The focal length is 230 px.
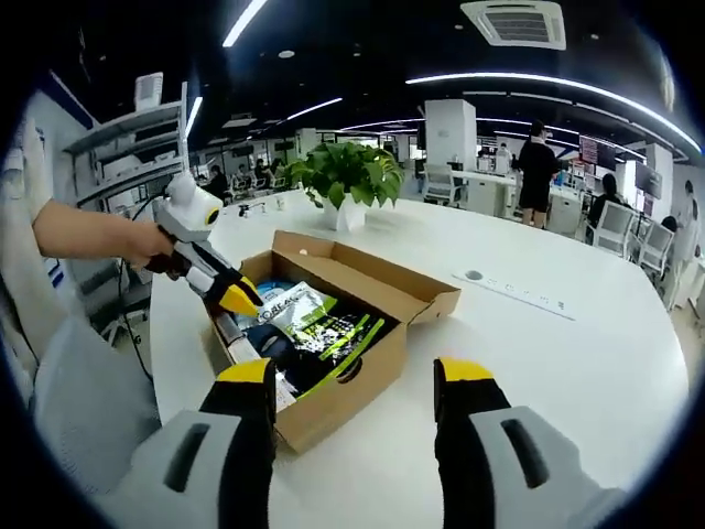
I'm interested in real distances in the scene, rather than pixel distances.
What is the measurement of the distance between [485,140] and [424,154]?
208.7 cm

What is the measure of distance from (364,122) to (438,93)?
7.217 ft

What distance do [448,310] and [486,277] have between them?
0.675 feet

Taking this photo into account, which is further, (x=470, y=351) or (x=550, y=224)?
(x=550, y=224)

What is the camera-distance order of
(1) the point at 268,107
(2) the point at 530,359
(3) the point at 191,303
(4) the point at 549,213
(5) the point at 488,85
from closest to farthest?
(2) the point at 530,359 → (3) the point at 191,303 → (4) the point at 549,213 → (5) the point at 488,85 → (1) the point at 268,107

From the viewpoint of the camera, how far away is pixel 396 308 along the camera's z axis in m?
0.282

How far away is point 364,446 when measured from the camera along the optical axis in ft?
0.569

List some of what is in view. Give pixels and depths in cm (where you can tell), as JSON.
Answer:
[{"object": "green leafy plant", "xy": [347, 174], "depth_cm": 64.3}, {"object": "white table", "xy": [573, 364]}]

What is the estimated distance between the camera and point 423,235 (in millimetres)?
690

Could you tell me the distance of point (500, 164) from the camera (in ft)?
13.880

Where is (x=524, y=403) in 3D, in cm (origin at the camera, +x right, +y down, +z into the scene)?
(20.2, 16.9, 17.7)

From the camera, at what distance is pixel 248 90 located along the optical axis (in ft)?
10.931

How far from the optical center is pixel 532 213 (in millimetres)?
1979

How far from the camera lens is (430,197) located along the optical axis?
3.256 meters

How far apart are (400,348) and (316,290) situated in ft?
0.472

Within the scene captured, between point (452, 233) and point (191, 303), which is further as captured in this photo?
point (452, 233)

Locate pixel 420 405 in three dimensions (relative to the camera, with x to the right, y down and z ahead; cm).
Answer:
(7.4, 16.0, 21.3)

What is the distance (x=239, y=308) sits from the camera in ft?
0.836
